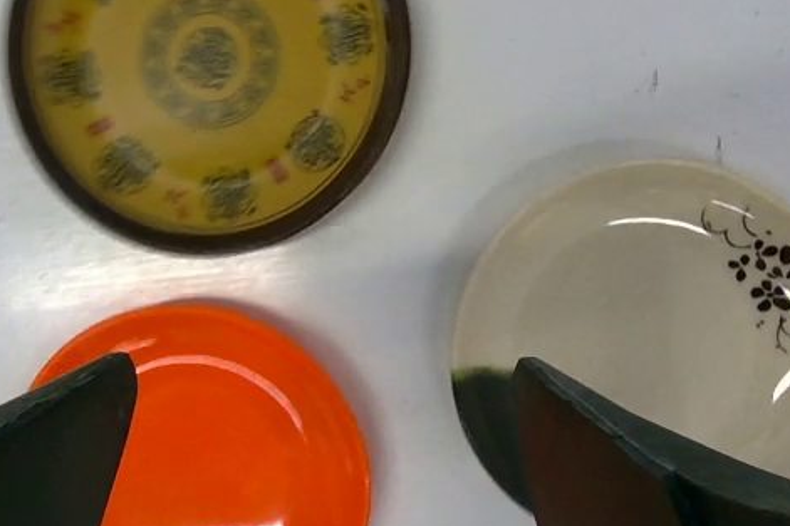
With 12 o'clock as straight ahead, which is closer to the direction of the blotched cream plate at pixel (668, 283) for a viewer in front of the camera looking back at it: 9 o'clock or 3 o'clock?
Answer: 9 o'clock
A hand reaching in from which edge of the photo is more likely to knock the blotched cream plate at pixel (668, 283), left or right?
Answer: Right
